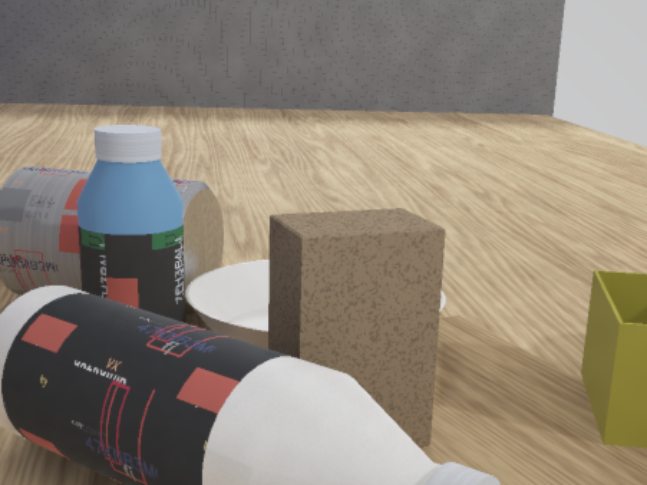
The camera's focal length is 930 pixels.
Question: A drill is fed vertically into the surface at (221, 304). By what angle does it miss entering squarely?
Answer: 52°

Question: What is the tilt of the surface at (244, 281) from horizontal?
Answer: 54°

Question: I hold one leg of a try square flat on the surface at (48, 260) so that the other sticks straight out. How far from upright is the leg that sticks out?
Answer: 83°

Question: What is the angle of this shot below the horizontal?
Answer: 14°

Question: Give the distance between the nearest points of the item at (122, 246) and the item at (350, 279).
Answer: 8.7 centimeters

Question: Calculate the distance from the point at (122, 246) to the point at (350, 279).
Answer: 13.6 centimeters

